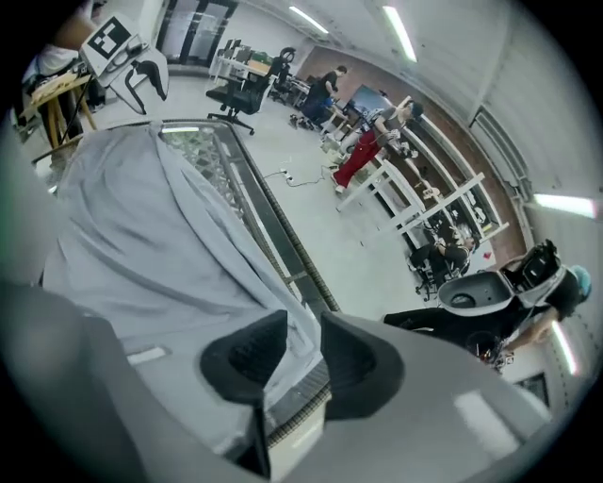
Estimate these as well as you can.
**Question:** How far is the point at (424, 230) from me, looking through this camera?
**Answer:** 255.3cm

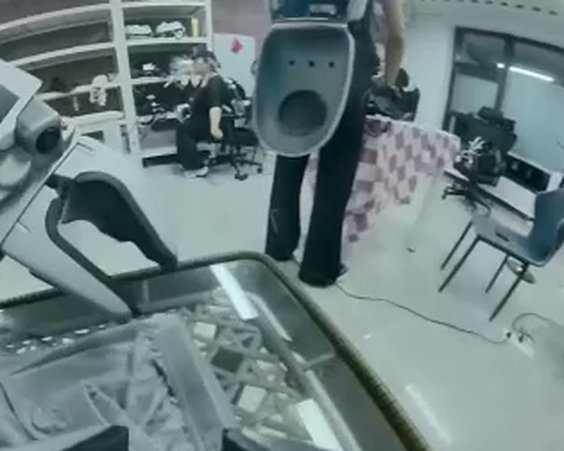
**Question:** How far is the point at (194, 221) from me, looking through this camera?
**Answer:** 193.7cm

